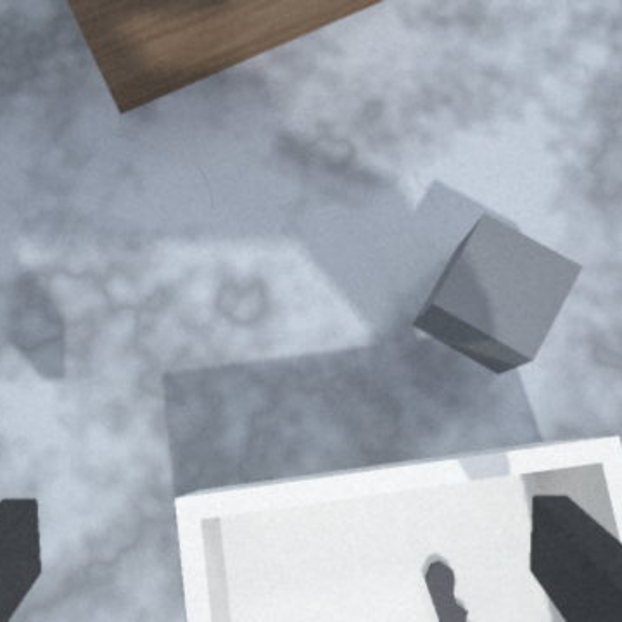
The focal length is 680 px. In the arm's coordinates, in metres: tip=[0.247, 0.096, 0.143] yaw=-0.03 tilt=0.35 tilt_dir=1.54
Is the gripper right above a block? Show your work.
Block: at (498, 296)
Going straight down, the gripper lands at: (284, 512)
Offset right in the picture ~ 0.057 m
Offset up in the picture ~ 0.057 m
Picture right, in the arm's axes = (cos(yaw), sin(yaw)) = (cos(-0.03), sin(-0.03)) = (1.000, -0.030)
Picture up, in the arm's axes = (-sin(yaw), cos(yaw)) = (0.030, 1.000)
Move = offset right * picture right + offset up * picture up = 0.057 * (1.000, -0.030) + 0.057 * (0.030, 1.000) = (0.059, 0.055) m
New position = tip + move = (0.247, 0.096) + (0.059, 0.055) = (0.306, 0.151) m
Length of the move = sqrt(0.059**2 + 0.055**2) = 0.081 m
Lined up (within 0.02 m)? 0.081 >= 0.02, so no
